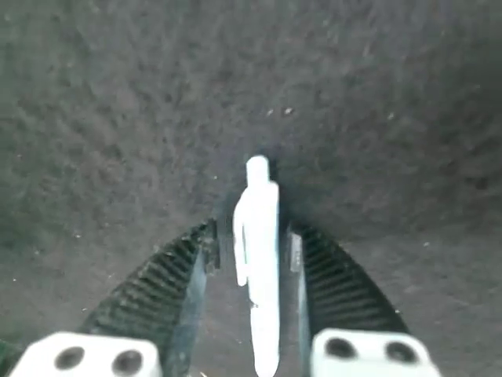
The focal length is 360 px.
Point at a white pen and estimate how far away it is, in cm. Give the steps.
Location: (260, 259)
Opposite edges: (235, 266), (279, 266)
Apparent size = 279 - 235 = 44 px
Physical size ≈ 1.6 cm
Depth = focal length × physical size / apparent size = 360 × 1.6 / 44 = 13.1 cm
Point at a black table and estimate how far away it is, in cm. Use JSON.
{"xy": [118, 94], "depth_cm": 10.0}
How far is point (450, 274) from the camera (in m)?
0.120
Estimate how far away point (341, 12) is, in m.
0.074
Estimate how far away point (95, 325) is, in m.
0.085
